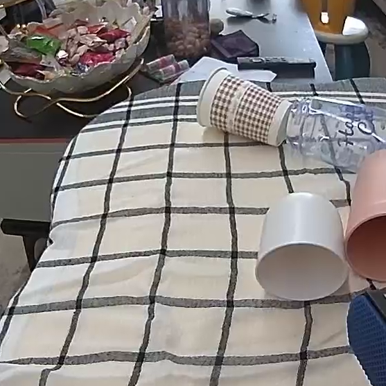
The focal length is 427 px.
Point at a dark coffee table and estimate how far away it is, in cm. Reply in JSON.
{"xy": [38, 126], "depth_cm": 72.0}
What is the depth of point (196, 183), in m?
0.429
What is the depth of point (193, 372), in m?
0.274
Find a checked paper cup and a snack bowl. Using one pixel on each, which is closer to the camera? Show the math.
Checked paper cup: pixel (242, 116), depth ≈ 44.4 cm
Snack bowl: pixel (73, 50), depth ≈ 73.0 cm
Compare the depths: 44.4 < 73.0
Closer to the camera: checked paper cup
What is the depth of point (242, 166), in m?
0.443
